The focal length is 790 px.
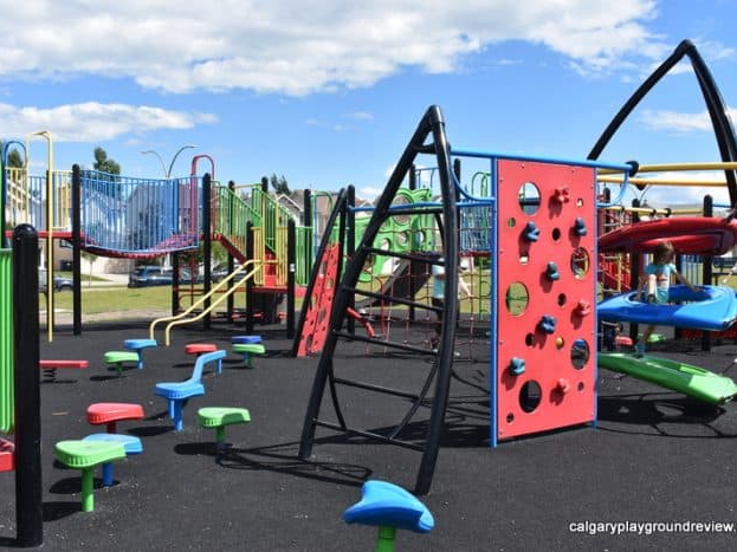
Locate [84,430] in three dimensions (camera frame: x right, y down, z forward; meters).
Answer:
(-2.39, 1.31, 6.69)

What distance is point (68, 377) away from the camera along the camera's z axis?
9.75 metres

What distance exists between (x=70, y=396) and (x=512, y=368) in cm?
478

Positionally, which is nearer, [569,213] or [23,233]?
[23,233]

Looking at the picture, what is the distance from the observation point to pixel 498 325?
246 inches

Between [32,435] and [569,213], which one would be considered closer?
[32,435]

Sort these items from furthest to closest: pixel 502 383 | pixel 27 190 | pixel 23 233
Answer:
pixel 27 190
pixel 502 383
pixel 23 233

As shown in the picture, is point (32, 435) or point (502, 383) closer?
point (32, 435)

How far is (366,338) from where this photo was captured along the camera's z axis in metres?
5.87

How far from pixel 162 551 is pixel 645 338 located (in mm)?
5974

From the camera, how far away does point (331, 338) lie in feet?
19.1

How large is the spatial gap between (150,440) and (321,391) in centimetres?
159

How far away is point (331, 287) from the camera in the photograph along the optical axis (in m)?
12.2

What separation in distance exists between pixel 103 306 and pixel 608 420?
20.6 meters

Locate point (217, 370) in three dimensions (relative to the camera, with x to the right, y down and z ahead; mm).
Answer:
(-1919, 1199, 10062)

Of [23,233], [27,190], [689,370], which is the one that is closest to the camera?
[23,233]

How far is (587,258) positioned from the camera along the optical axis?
6.95 meters

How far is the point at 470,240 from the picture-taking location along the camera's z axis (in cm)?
1684

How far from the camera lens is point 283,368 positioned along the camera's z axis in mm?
10622

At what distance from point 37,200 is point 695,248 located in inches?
457

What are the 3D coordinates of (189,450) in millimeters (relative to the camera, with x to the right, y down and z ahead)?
(-1363, 1336, 6060)

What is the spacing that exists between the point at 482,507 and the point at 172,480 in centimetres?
205

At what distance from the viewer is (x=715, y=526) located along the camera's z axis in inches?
175
